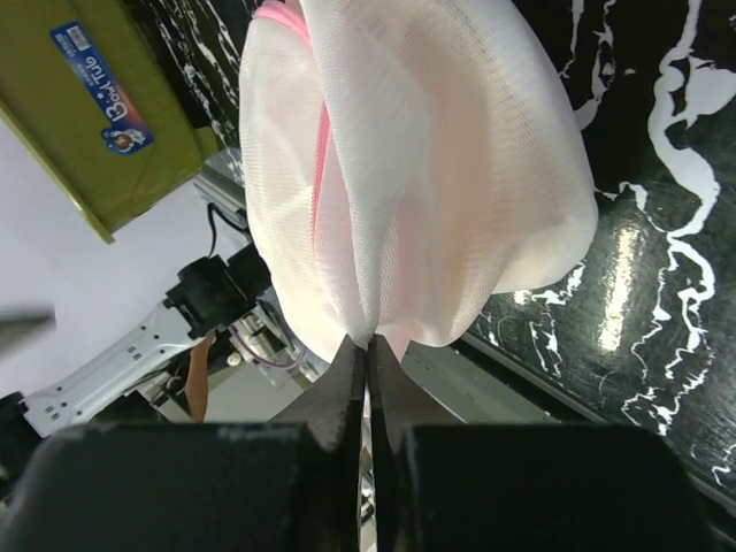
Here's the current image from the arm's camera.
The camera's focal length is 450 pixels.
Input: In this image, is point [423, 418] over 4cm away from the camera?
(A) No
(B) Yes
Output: B
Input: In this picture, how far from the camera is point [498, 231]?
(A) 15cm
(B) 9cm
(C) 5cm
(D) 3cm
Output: A
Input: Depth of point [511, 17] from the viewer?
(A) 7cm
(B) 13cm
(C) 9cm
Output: B
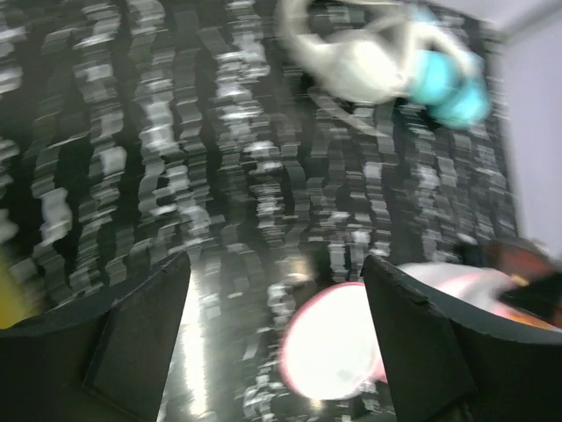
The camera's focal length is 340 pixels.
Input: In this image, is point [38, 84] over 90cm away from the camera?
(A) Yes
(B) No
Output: B
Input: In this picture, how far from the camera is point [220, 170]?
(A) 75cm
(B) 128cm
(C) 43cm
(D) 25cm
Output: C
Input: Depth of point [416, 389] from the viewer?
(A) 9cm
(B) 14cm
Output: A
